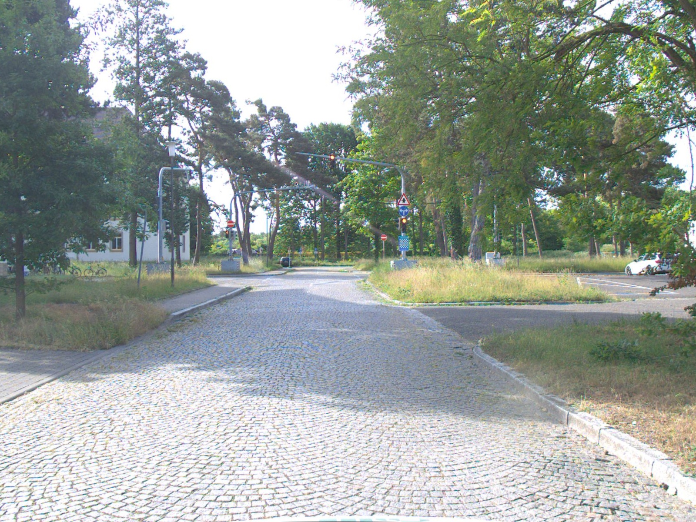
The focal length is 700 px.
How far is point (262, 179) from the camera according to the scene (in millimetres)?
61618

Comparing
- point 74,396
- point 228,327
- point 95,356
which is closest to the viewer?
point 74,396

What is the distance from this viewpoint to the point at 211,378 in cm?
901

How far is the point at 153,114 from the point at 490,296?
3880 cm

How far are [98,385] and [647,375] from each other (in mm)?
6500

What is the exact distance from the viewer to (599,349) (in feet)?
28.7

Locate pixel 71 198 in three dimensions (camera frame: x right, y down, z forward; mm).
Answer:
(-5526, -1191, 13943)

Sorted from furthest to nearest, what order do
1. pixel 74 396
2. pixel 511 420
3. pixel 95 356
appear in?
pixel 95 356 → pixel 74 396 → pixel 511 420

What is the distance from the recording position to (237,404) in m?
7.33

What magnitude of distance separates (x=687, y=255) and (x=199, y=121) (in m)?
54.5

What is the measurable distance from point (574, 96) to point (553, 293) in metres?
12.6

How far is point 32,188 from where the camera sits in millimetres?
13904

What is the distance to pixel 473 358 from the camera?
1116 cm

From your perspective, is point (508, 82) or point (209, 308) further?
point (209, 308)

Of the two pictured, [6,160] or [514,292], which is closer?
[6,160]

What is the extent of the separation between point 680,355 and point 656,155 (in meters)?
5.05

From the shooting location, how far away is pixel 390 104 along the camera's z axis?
13406mm

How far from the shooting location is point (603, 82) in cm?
886

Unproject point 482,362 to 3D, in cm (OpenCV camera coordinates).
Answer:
(202, 145, 1061)

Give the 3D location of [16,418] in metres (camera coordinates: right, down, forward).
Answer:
(-3.39, 1.53, 7.12)

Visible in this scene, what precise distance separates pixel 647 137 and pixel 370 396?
718 cm

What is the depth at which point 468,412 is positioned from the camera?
7127mm

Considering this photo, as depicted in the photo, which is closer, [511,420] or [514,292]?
[511,420]
